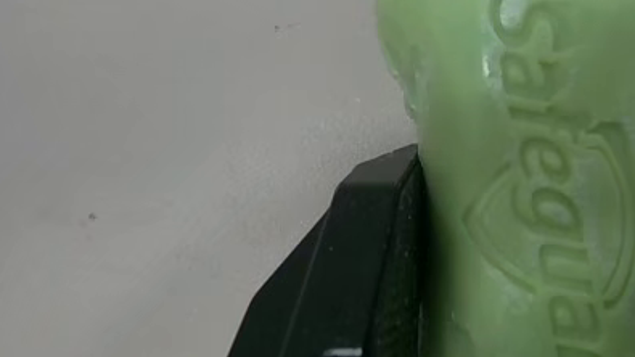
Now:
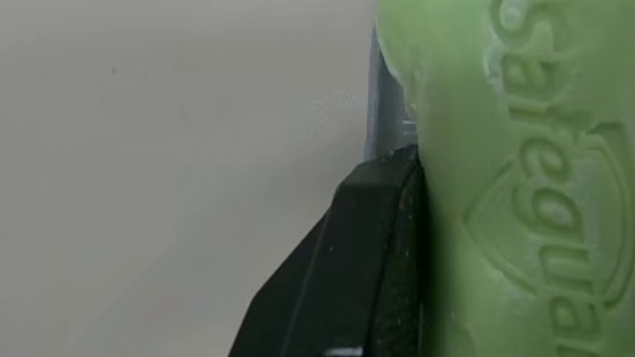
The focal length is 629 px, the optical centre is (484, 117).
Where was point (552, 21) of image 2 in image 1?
moved
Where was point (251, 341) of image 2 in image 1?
on the gripper
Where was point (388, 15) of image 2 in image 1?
moved
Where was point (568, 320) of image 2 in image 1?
moved
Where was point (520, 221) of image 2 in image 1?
moved
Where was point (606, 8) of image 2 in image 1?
moved
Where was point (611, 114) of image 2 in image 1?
moved
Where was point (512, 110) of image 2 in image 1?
moved
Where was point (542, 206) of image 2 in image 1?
moved
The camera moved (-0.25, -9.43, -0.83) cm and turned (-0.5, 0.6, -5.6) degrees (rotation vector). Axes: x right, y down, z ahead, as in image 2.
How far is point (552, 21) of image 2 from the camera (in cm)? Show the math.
Same point in image 1: it moved, so can't triangulate
Depth ~ 7.7 cm
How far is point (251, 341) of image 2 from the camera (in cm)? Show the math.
Same point in image 1: it moves with the camera, so can't triangulate
Depth ~ 6.1 cm
